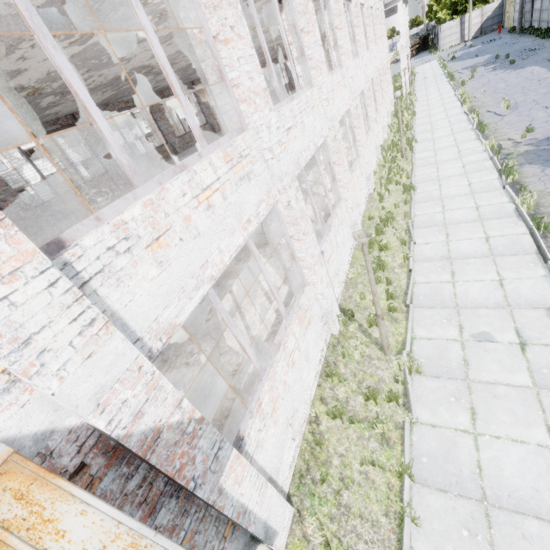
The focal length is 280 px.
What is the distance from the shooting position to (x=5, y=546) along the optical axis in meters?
1.47

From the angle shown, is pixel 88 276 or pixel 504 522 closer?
pixel 88 276

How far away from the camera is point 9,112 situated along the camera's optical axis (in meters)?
7.85

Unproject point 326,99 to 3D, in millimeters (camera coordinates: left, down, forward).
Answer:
(-1506, -5090, 7965)

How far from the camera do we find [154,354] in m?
2.82

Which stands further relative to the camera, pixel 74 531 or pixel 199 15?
pixel 199 15

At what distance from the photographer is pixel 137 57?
812 cm

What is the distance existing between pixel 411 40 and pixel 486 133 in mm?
63375

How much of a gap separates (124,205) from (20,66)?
5663 mm

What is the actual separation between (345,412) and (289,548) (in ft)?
7.74

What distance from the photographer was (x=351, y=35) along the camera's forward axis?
44.7ft

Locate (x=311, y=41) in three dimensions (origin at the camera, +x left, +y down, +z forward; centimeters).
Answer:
(-96, -616, 726)

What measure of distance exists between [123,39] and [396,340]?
9664 millimetres

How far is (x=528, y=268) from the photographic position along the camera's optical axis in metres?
6.95

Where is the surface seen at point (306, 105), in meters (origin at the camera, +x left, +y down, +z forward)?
(-0.79, -4.28, 6.93)

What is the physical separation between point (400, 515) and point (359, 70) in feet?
54.2

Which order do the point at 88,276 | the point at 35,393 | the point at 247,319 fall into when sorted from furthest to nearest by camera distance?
the point at 247,319 > the point at 88,276 > the point at 35,393

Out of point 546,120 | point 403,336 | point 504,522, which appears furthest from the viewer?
point 546,120

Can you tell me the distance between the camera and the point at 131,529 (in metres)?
1.59

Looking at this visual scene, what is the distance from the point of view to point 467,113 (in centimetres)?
1744

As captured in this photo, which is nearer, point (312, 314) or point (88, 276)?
point (88, 276)

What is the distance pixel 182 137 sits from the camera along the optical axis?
55.4ft

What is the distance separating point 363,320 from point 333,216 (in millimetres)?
3379
